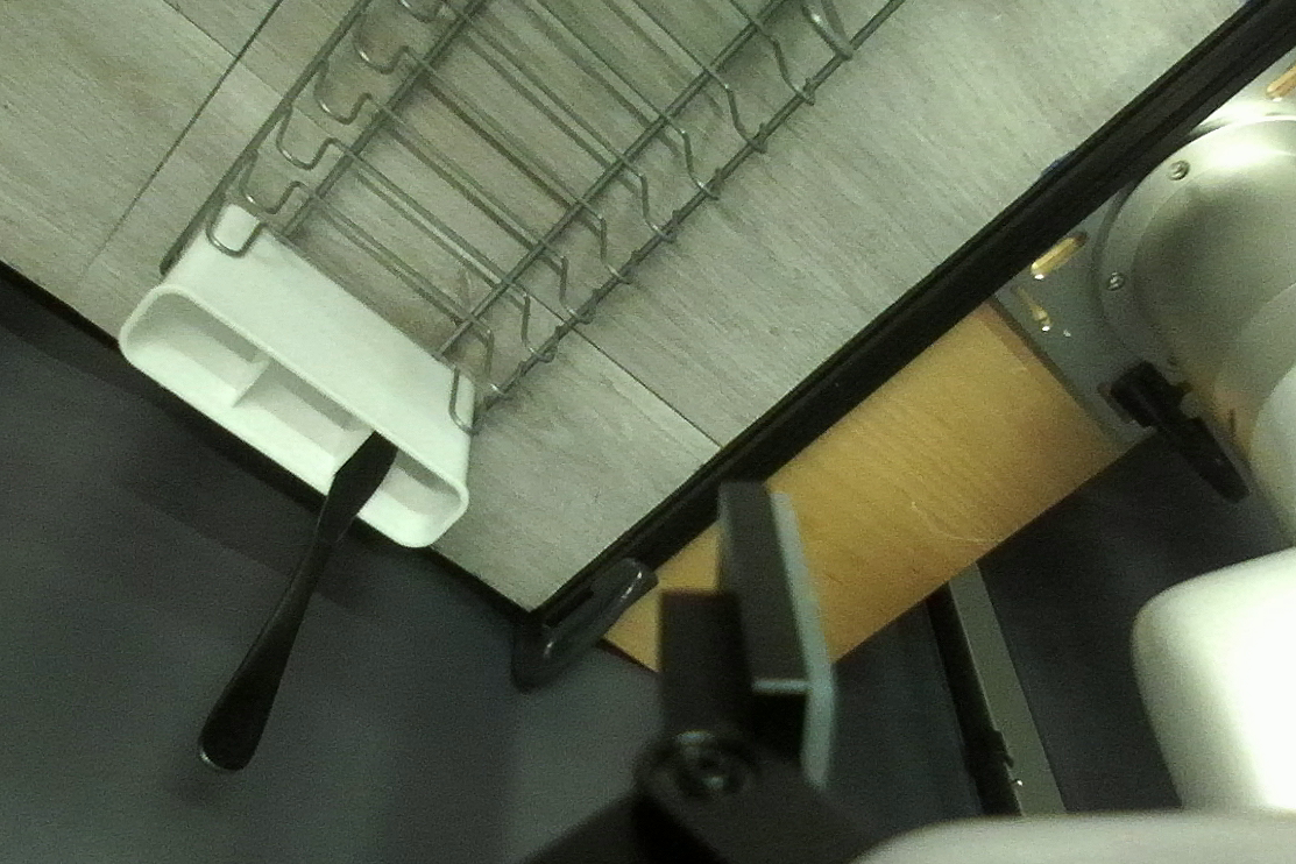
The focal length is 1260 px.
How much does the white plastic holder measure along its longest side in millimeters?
152
